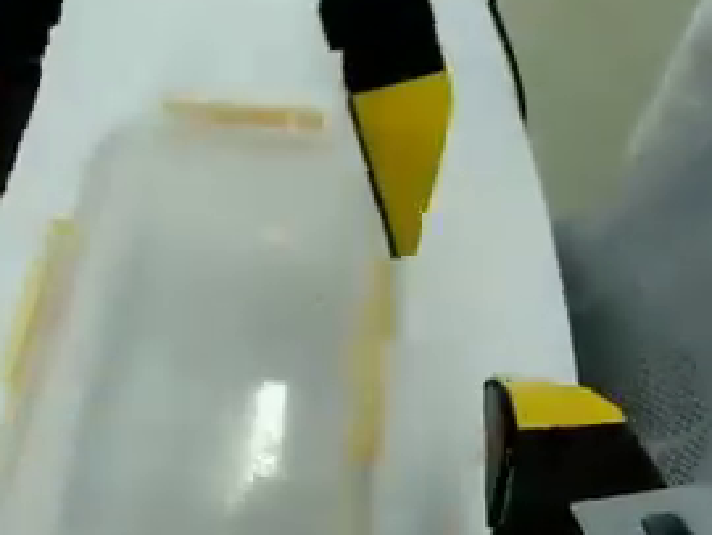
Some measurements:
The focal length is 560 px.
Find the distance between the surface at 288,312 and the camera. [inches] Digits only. 9.7
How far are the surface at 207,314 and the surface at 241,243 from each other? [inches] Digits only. 1.5
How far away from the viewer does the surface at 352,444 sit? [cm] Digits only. 22.5
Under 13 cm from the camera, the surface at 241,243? no
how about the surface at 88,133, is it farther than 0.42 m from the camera no
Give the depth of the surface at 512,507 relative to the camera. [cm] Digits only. 8.0
